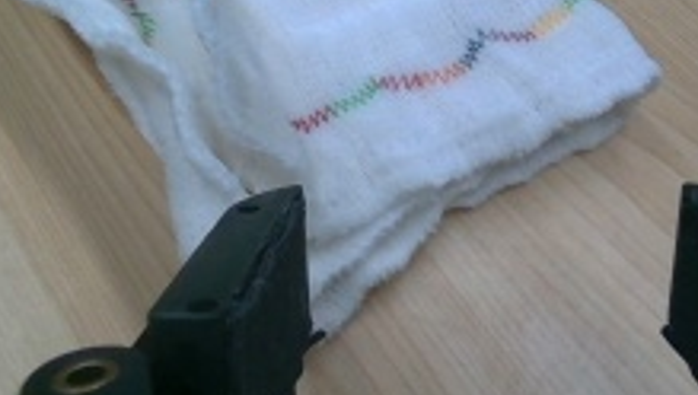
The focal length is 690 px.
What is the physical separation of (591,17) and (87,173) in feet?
0.444

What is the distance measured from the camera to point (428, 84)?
0.171m

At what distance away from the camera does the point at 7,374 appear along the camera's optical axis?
151mm

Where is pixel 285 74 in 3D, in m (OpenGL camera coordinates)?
(-0.015, 0.029, -0.166)

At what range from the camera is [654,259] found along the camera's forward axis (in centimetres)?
17.5

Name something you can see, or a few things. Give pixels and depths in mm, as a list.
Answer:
- cloth (333, 43): 172 mm

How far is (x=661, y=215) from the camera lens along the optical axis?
0.181 m

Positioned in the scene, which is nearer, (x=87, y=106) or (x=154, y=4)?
(x=154, y=4)

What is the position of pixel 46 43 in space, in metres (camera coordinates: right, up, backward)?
(-0.080, 0.041, -0.194)

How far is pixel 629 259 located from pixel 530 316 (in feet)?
0.109

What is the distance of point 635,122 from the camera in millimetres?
196

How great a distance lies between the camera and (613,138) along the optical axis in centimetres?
19.3

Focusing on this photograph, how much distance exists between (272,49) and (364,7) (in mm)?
27

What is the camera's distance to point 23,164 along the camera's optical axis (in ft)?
0.575

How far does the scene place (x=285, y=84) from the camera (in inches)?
6.50
